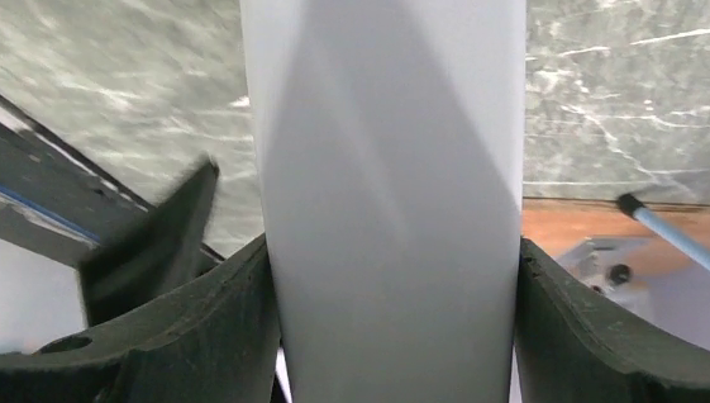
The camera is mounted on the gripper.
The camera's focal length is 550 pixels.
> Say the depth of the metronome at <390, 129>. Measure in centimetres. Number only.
10
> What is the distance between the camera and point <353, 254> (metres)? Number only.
0.11
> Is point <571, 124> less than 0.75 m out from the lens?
Yes.
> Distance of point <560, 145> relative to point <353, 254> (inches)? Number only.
13
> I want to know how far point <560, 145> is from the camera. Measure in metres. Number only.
0.39
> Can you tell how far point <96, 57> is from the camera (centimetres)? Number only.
27
